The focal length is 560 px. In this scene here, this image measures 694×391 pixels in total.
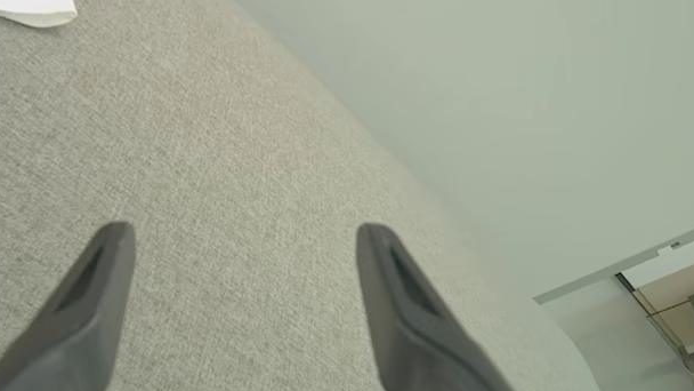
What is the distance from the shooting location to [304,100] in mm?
389

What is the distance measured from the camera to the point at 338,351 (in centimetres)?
26.1

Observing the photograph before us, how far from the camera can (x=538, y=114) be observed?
2.674ft

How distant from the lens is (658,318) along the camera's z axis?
144.70 inches

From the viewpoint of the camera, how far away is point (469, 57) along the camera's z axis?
763 millimetres

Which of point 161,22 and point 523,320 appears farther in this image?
point 523,320

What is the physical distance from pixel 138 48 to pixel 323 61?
52.3 centimetres

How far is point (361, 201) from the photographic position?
1.201 feet

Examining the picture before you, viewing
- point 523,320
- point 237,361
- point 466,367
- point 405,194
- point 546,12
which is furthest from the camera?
point 546,12

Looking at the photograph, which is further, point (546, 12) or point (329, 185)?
point (546, 12)

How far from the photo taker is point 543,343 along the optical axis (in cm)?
57.1

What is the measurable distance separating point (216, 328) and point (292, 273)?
0.061 metres

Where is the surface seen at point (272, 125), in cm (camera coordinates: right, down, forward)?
(-4.3, -4.0, 32.1)

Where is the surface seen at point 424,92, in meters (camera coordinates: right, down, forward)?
(0.099, -0.138, 0.791)

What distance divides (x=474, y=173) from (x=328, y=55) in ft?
0.926

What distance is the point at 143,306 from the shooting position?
18.4 centimetres

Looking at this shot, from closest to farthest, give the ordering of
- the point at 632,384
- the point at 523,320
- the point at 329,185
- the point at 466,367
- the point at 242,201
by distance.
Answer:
1. the point at 466,367
2. the point at 242,201
3. the point at 329,185
4. the point at 523,320
5. the point at 632,384

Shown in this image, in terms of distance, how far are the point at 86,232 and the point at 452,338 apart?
0.141 meters

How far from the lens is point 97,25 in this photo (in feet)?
0.767

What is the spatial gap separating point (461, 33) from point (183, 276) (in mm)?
619

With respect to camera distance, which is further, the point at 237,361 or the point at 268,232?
the point at 268,232

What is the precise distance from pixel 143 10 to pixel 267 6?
46.1cm

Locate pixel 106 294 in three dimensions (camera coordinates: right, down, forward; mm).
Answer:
(-35, 15, 77)
